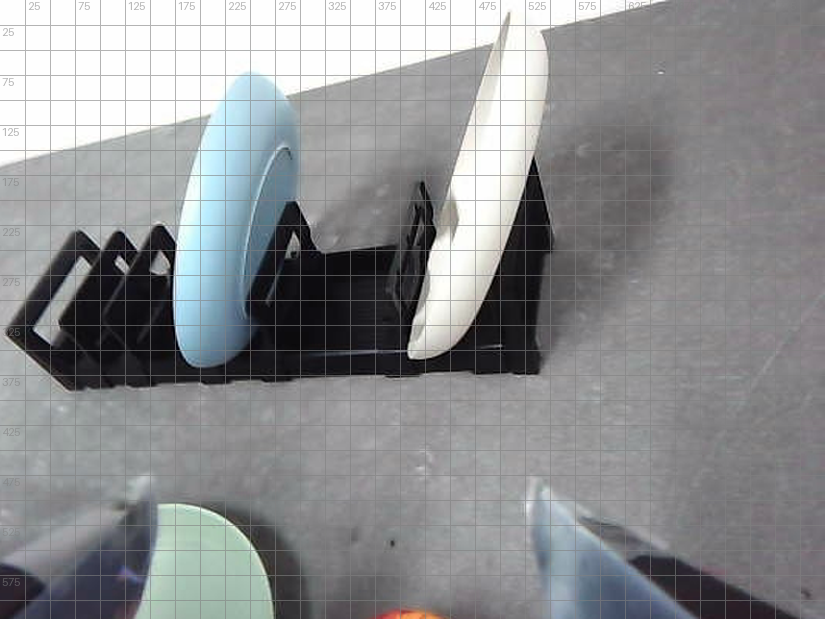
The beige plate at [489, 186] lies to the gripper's right.
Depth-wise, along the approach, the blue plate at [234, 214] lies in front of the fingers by 282mm.
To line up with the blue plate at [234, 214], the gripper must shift left.
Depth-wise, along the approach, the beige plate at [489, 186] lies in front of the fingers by 203mm.
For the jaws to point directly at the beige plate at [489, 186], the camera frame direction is up.
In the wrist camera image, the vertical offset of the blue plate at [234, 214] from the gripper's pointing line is 11mm up.
